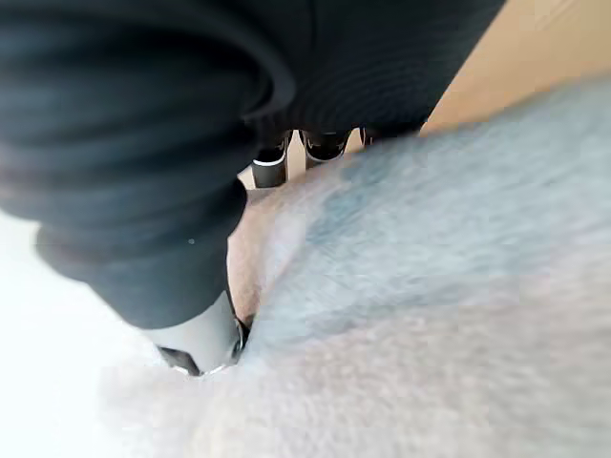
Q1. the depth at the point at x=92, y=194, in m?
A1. Around 0.048 meters

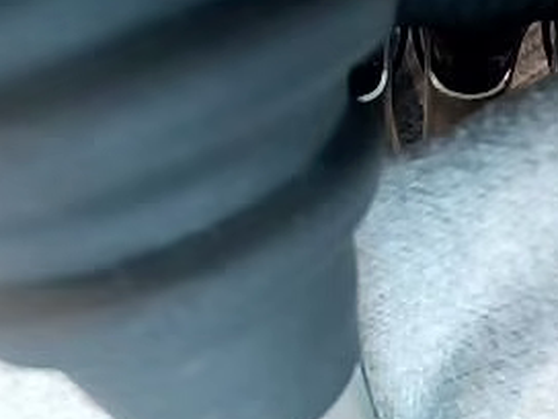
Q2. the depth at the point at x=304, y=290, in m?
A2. Around 0.060 meters

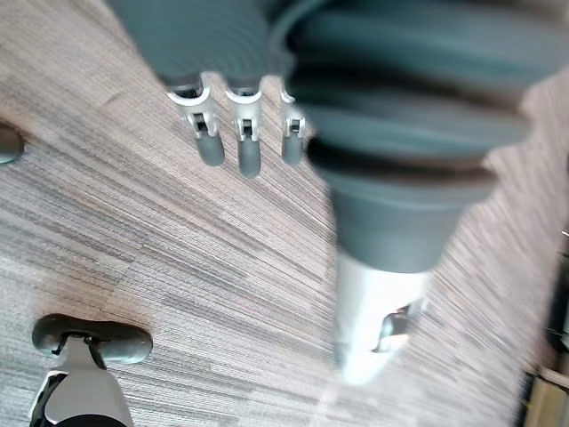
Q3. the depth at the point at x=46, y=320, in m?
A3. Around 0.471 meters

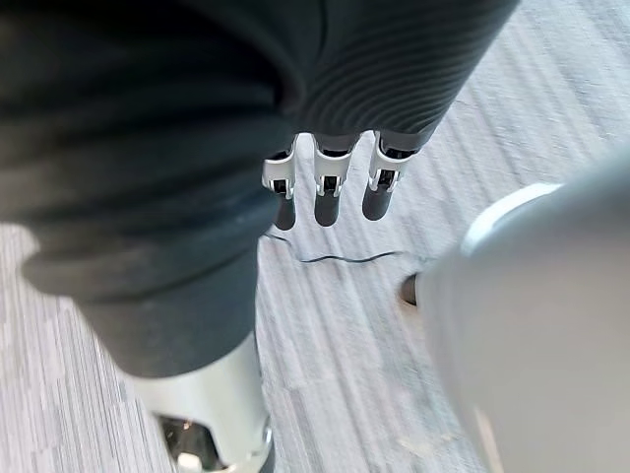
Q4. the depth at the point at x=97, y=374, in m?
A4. Around 0.885 meters

